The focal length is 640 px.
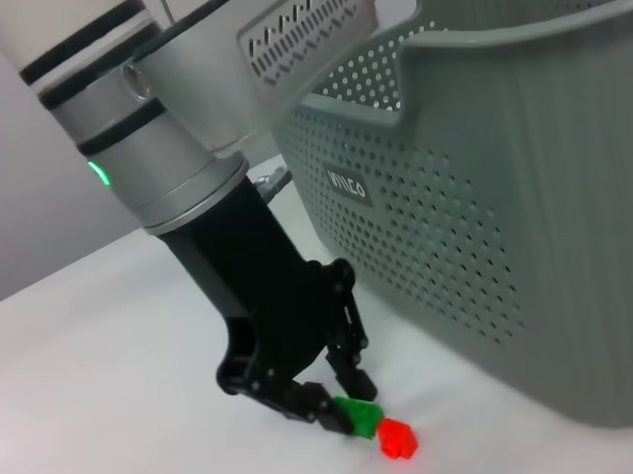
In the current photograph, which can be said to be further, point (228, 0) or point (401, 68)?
point (401, 68)

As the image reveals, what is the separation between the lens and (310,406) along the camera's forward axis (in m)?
0.312

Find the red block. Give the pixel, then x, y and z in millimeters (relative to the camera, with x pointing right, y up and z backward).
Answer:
(396, 440), at (40, -102, -325)

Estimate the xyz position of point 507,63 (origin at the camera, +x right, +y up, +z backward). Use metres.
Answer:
(0.061, 0.056, -0.207)

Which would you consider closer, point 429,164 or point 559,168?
point 559,168

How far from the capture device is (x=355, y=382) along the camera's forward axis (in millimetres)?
354

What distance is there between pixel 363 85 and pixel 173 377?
281 millimetres

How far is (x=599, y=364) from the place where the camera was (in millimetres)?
269

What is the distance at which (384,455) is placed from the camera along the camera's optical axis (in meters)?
0.335

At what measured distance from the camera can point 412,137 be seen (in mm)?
281

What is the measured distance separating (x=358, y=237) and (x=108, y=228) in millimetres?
514

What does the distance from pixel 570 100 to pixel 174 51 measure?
0.130 m

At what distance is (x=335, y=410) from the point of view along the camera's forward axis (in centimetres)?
33.2

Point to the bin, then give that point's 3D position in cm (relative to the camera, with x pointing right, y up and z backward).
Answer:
(492, 220), at (7.2, 0.7, -26.3)

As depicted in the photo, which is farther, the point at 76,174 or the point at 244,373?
the point at 76,174

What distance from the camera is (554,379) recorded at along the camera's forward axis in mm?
294

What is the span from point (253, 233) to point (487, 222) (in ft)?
0.325

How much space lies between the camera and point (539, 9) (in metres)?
0.520

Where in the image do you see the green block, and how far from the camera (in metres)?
(359, 414), 0.347 metres

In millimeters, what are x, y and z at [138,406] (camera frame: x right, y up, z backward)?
(-122, -116, -449)
